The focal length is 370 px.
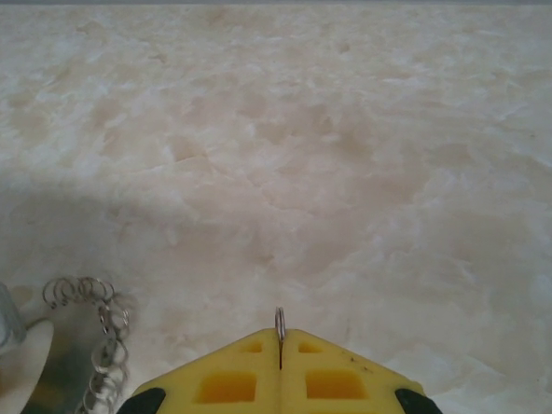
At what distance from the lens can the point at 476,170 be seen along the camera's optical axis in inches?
11.78

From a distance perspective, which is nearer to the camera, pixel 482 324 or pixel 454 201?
pixel 482 324

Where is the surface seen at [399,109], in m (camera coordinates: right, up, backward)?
(0.117, 0.092, -0.347)

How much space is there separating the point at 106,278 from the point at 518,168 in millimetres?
351

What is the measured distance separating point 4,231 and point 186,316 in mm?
215

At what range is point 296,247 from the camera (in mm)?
290

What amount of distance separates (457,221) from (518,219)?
1.74 inches

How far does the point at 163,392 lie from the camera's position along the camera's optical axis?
0.063m

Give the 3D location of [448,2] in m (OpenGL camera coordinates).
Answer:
(0.201, 0.237, -0.421)

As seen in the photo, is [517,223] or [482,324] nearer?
[482,324]

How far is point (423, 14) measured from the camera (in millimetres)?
414

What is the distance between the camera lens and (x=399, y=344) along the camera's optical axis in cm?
24.1

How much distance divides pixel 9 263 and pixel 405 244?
343 millimetres

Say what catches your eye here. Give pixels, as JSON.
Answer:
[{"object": "thin wire ring", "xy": [280, 324]}]

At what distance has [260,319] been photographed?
265 mm

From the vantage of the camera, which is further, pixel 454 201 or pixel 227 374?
pixel 454 201

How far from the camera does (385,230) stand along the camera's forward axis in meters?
0.285

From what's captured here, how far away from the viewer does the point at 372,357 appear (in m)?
0.240
